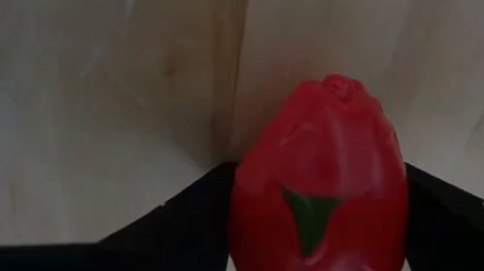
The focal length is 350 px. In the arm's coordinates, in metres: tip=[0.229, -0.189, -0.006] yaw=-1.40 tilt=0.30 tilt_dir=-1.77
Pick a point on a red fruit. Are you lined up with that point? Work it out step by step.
Red fruit: at (317, 191)
Spot straight below the gripper: (313, 180)
Gap right in the picture ≈ -0.012 m
Gap up in the picture ≈ 0.021 m (measured parallel to the ground, though from here the point appears below the landing spot)
Picture right, in the arm's axes = (cos(yaw), sin(yaw)) = (cos(-1.40), sin(-1.40)) = (0.170, -0.985)
Picture up, in the arm's axes = (-sin(yaw), cos(yaw)) = (0.985, 0.170)
Move = gap right × picture right + gap up × picture up = -0.012 × (0.170, -0.985) + 0.021 × (0.985, 0.170) = (0.019, 0.015) m
New position = tip + move = (0.229, -0.189) + (0.019, 0.015) = (0.248, -0.174) m
Length of the move = √(0.019² + 0.015²) = 0.024 m
Lined up (within 0.02 m)? 0.024 ≥ 0.02, so no
